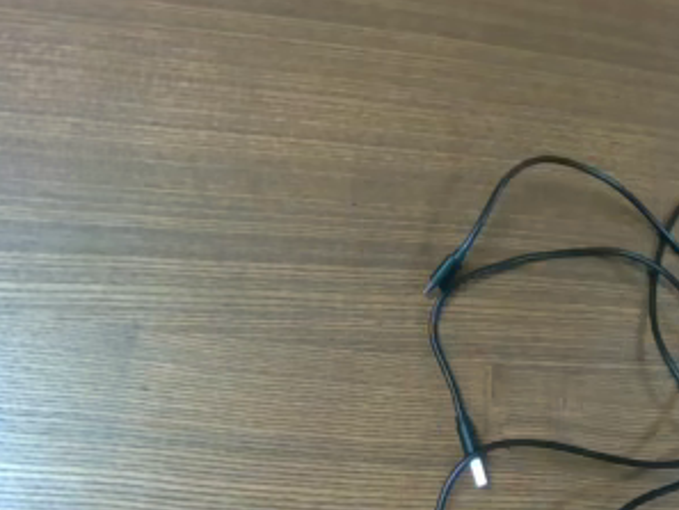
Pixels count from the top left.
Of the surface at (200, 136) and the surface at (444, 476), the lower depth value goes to the surface at (444, 476).
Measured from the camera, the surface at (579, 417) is 342 mm away.
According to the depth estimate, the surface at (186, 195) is 366 mm from the camera.
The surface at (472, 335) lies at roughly 353 mm from the camera.
